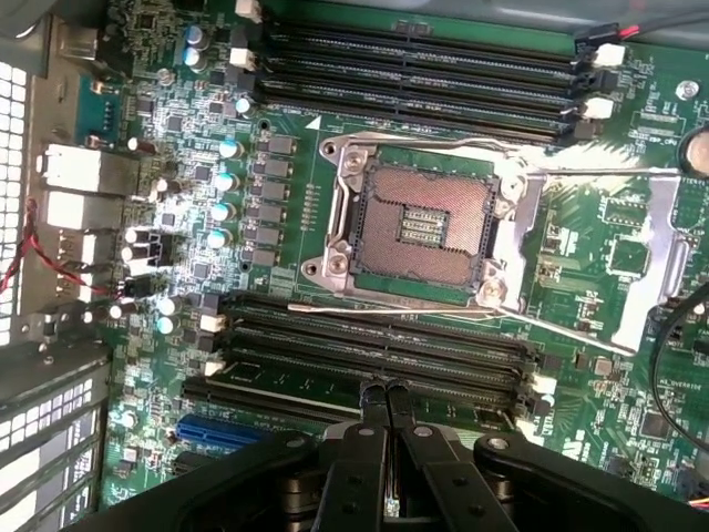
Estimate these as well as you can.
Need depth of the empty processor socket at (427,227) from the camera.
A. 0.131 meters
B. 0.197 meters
B
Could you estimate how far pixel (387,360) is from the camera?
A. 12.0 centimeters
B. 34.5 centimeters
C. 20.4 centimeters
C
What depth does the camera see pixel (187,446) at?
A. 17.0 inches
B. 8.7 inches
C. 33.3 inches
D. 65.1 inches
B
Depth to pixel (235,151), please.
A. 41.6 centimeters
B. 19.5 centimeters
B
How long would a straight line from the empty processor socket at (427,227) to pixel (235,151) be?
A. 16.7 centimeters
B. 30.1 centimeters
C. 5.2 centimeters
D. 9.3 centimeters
D
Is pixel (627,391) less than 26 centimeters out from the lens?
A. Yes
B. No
A
